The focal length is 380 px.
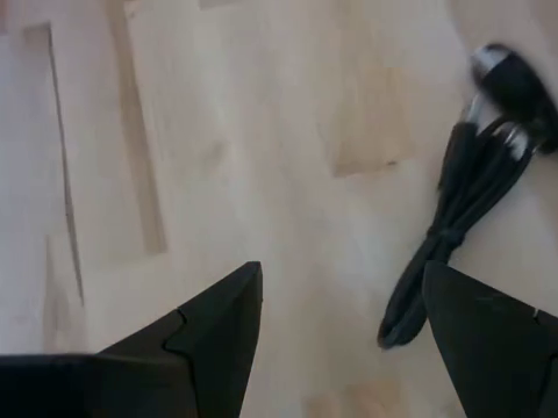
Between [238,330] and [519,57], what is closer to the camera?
[238,330]

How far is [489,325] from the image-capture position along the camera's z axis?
0.231 feet

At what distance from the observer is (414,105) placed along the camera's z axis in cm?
19.9

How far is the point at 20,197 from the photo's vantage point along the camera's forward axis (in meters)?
0.210

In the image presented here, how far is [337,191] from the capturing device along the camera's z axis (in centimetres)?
19.1

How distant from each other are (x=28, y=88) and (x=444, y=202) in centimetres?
24.1

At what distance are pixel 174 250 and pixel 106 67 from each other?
0.120 meters

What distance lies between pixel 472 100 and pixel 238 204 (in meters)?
0.137

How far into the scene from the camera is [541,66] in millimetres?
197

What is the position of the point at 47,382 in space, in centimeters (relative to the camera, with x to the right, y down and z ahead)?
(-2.1, 1.6, 3.6)

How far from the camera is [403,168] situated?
190 millimetres

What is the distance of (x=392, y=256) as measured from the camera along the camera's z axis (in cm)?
17.9

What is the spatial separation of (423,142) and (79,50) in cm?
20.8

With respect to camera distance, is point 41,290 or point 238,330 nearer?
point 238,330

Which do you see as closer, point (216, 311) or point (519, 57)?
point (216, 311)

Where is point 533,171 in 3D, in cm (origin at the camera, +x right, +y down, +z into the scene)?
(13.1, -2.0, 18.3)

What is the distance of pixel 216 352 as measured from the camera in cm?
6.9

